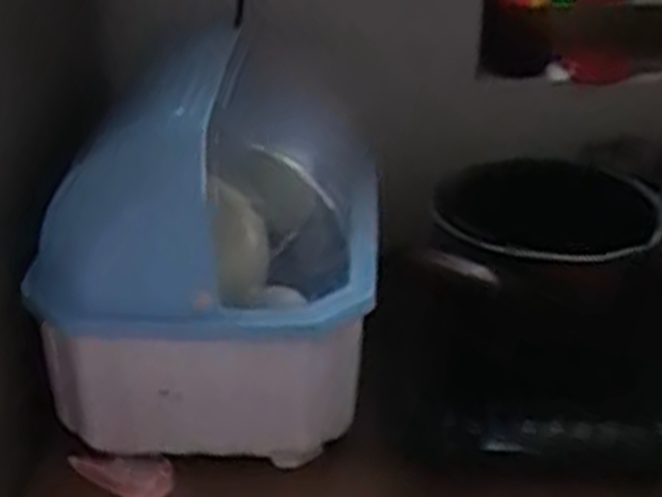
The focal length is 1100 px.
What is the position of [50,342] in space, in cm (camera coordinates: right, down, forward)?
(-21.9, 7.3, 85.3)

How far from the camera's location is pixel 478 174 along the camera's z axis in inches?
39.52

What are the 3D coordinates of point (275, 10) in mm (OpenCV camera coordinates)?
(-49, -213, 984)

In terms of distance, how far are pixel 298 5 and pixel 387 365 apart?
0.328 meters

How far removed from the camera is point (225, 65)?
2.918 ft

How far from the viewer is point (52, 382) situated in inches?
34.47

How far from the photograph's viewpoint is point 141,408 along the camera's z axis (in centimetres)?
83.7

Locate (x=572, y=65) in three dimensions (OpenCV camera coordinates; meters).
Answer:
(0.223, -0.169, 1.022)

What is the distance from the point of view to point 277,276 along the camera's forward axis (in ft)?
2.883

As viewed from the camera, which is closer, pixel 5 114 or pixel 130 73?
pixel 5 114

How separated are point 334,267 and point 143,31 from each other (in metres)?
0.273

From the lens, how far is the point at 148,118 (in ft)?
2.867

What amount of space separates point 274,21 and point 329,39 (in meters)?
0.059

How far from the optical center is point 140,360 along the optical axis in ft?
2.696

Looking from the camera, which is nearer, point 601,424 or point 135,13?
point 601,424

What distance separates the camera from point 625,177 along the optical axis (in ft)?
3.171

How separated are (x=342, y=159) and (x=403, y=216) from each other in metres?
0.076

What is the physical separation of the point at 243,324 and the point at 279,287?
0.044 m

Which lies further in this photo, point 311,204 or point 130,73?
point 130,73

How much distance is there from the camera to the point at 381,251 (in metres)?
0.904

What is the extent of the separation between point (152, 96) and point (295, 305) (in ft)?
0.671
